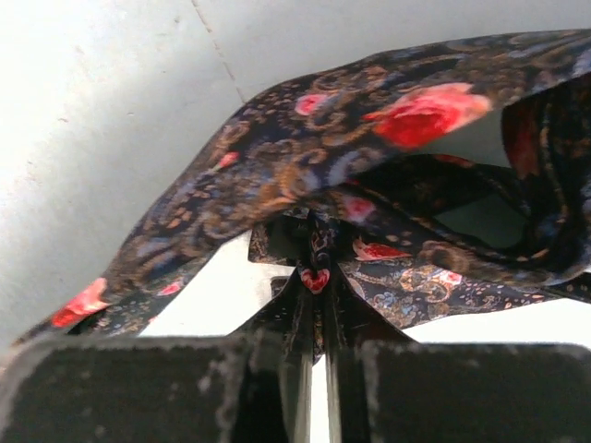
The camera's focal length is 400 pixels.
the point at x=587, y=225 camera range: 9 cm
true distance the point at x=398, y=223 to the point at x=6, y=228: 13 cm
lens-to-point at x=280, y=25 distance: 11 cm
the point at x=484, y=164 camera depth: 12 cm
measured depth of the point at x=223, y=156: 10 cm
